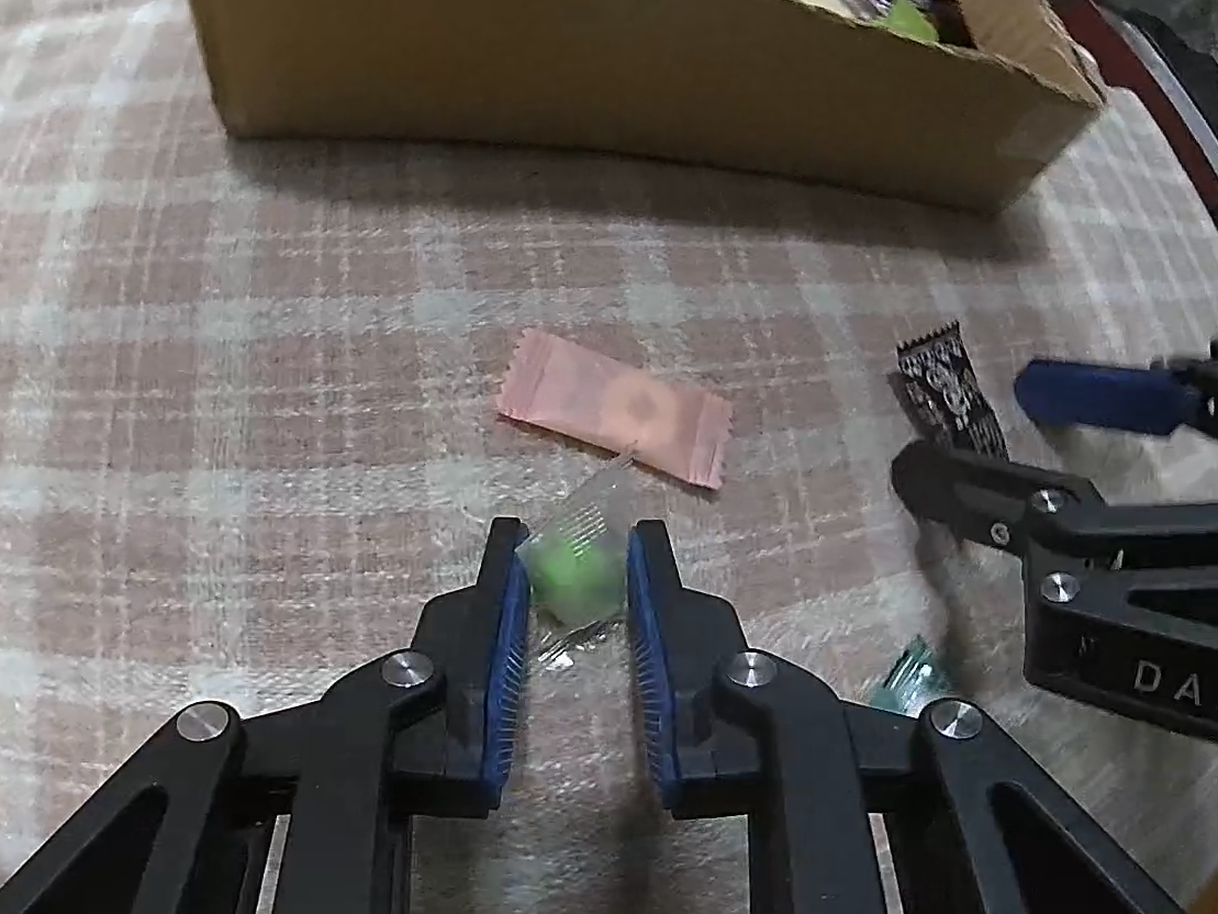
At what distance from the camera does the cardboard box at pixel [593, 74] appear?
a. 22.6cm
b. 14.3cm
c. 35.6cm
b
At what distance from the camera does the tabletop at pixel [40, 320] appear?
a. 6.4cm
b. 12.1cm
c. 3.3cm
b
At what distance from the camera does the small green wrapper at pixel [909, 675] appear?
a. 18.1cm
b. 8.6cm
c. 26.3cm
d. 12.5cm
d
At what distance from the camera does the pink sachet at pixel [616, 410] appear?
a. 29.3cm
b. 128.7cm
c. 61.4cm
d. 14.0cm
d
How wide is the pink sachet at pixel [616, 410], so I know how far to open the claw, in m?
0.019m
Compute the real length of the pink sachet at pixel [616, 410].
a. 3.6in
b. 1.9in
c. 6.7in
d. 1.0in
b
